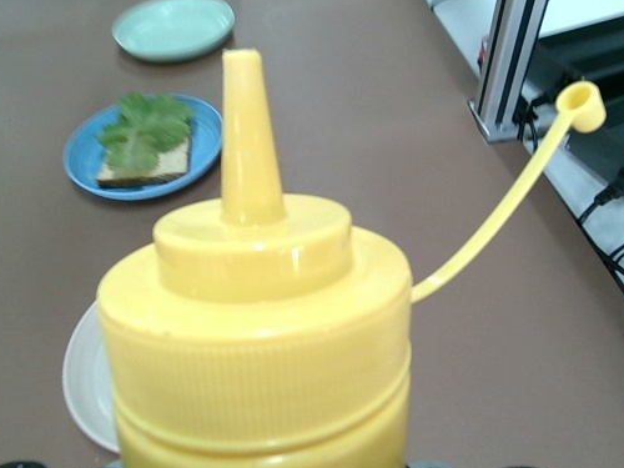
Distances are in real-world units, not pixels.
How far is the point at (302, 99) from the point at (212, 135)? 149 millimeters
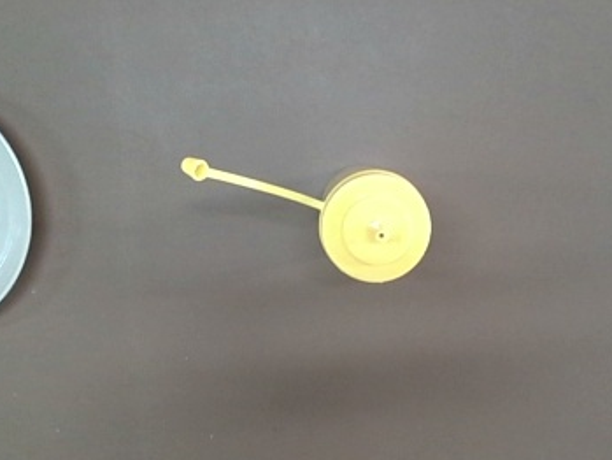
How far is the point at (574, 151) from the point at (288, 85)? 229 millimeters
